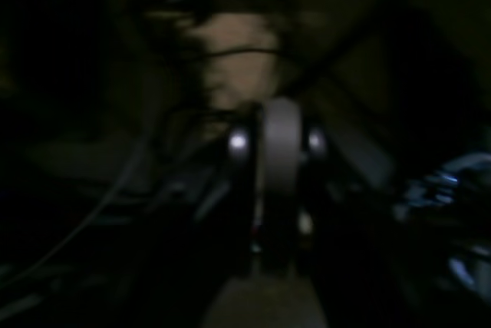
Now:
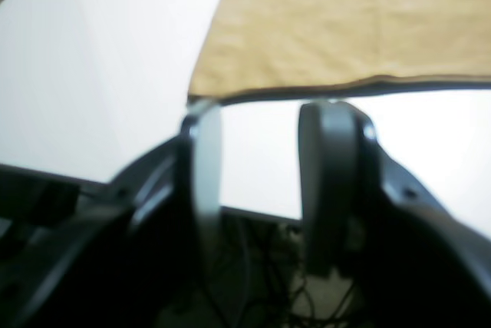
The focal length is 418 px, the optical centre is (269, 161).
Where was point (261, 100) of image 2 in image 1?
out of view
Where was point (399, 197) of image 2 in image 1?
on the gripper
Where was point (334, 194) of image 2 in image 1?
moved
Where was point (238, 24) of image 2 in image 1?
out of view
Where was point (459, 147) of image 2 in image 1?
out of view
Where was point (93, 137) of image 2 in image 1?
out of view
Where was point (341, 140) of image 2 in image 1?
moved
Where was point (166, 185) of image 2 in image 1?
on the gripper
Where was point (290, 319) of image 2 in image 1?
[213, 115]
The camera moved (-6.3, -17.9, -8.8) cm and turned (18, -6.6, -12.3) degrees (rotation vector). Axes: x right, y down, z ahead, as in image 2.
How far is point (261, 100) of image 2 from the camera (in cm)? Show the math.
In image 1: out of view, so can't triangulate
Depth by eye ~ 22.3 cm
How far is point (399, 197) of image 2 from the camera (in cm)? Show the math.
In image 1: it moves with the camera, so can't triangulate
Depth by eye ~ 8.2 cm
